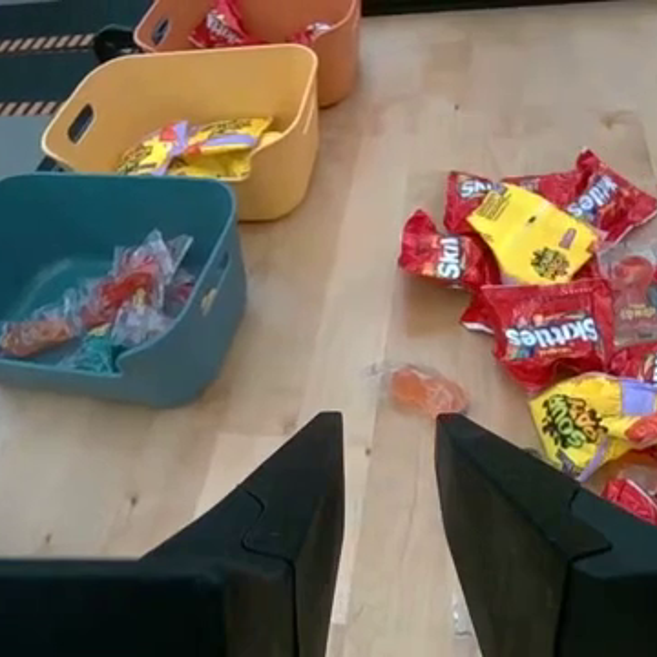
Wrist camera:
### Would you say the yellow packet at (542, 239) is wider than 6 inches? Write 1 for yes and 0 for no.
0

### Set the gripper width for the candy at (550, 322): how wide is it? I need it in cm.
That'd be about 6.9 centimeters.

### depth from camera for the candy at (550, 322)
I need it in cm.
Maybe 35.2 centimeters.

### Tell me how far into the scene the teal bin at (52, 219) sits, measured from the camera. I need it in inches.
Approximately 17.3 inches.

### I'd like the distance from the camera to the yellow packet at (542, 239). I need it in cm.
38.4 centimeters or so.

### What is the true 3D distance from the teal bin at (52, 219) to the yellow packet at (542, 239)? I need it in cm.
It's about 35.3 centimeters.

